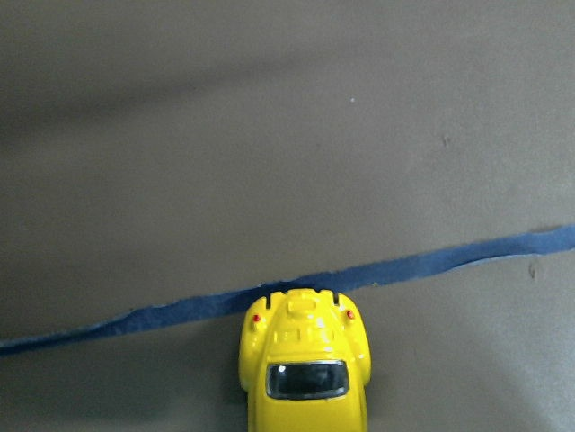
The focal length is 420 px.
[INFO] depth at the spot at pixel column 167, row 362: 16.8 centimetres
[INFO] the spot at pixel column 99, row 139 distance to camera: 15.2 centimetres
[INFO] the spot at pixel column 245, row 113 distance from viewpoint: 15.1 centimetres
